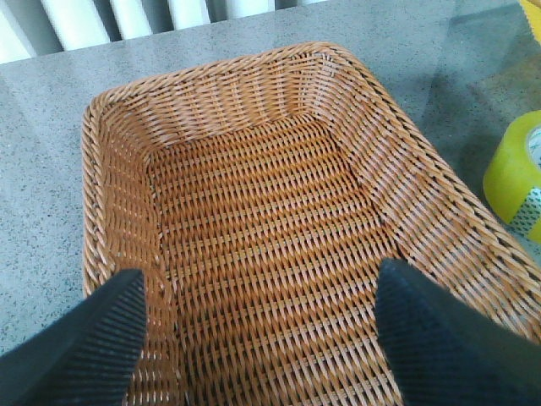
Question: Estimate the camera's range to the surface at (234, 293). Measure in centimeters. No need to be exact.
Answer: 30

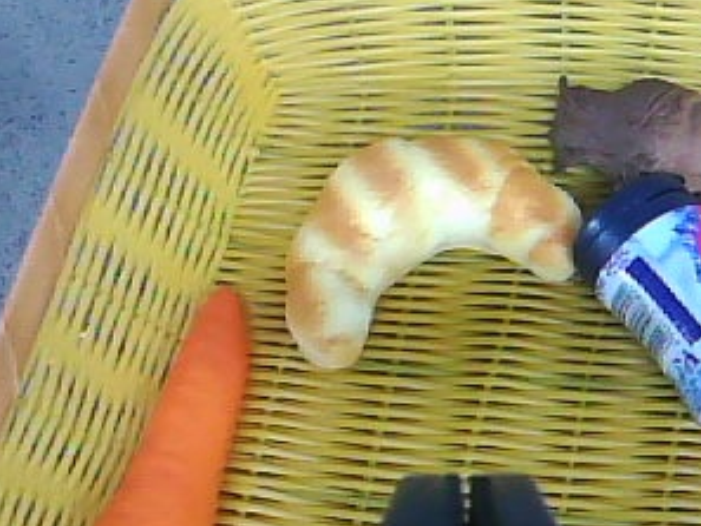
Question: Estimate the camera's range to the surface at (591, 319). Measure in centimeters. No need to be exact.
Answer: 41

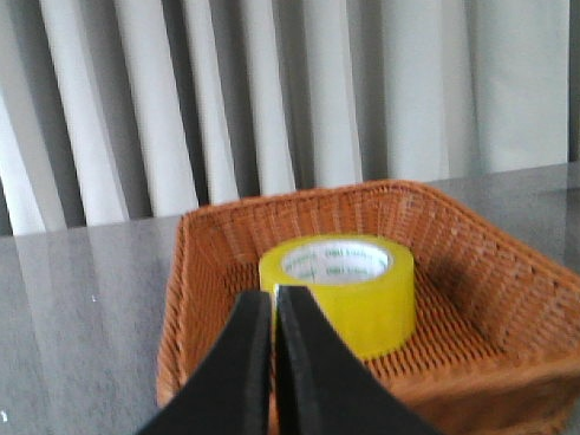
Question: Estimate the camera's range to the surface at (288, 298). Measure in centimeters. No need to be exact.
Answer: 11

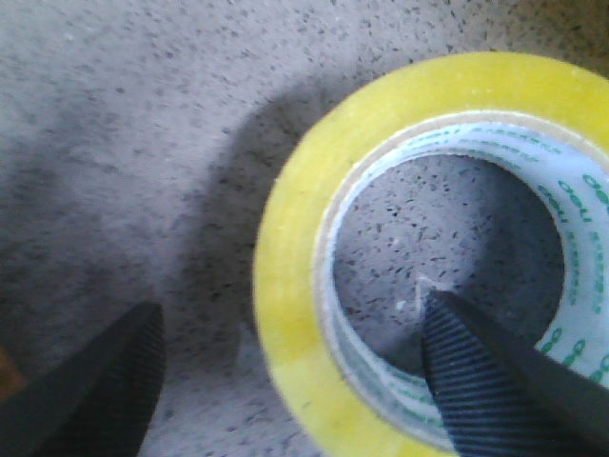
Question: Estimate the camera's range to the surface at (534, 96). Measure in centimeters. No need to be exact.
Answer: 12

